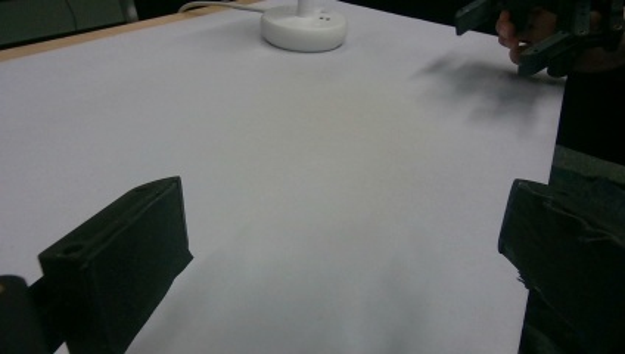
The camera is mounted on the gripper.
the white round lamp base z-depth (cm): 39.4
